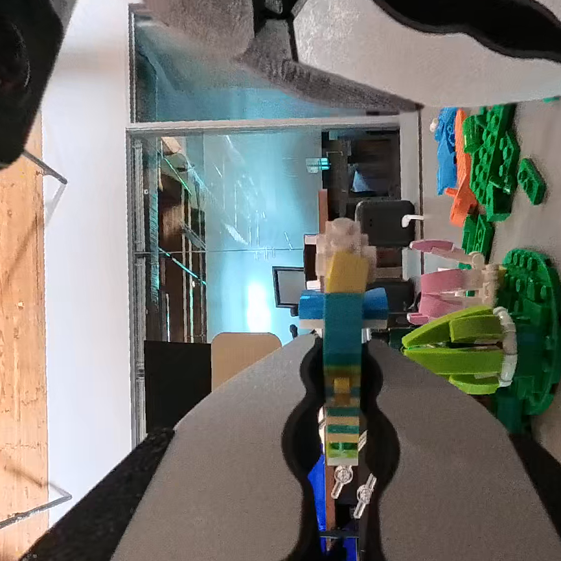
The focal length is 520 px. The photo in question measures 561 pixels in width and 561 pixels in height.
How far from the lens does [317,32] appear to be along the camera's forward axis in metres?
0.159

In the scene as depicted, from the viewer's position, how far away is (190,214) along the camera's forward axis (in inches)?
172.92

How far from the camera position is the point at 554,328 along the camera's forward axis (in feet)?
0.549

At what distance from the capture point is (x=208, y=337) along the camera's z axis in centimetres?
411.7

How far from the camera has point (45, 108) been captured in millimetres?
4599
